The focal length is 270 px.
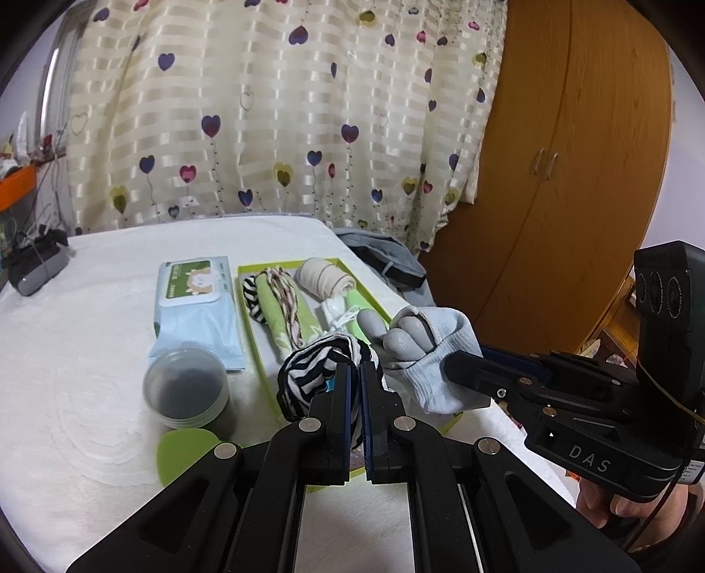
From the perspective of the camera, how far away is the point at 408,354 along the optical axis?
14.1 cm

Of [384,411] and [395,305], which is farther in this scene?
[395,305]

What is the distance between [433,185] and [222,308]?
0.899 meters

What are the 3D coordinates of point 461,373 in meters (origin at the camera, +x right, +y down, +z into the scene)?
(0.059, 0.040, 0.133)

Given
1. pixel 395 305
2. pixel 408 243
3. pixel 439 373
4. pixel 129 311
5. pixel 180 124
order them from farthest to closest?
pixel 408 243 → pixel 180 124 → pixel 395 305 → pixel 129 311 → pixel 439 373

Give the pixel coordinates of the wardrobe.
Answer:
(573, 176)

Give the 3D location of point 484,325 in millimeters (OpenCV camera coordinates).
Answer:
(524, 102, 979)

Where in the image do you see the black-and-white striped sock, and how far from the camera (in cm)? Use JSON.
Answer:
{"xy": [315, 375], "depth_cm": 12.3}

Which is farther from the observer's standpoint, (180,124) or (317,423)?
(180,124)

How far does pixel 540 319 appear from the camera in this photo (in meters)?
0.760

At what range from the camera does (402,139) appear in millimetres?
799

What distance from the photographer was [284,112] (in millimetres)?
589

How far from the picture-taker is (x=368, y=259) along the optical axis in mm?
757

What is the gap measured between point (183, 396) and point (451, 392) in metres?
0.177

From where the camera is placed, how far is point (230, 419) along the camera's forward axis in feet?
0.666

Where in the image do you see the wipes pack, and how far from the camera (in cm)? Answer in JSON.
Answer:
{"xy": [194, 309], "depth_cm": 21.3}

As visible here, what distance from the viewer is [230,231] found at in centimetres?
47.4

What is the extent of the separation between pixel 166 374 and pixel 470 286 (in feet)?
3.439

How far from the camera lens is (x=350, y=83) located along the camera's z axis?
25.05 inches

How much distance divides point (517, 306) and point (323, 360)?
0.933 metres
